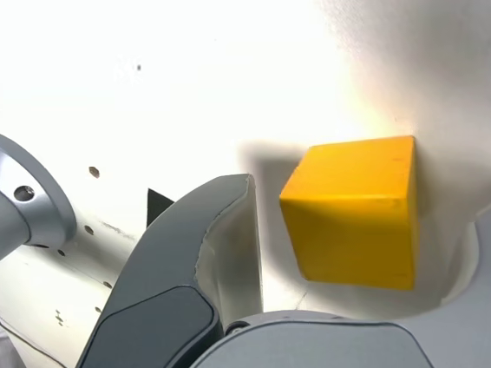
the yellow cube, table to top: 41 millimeters
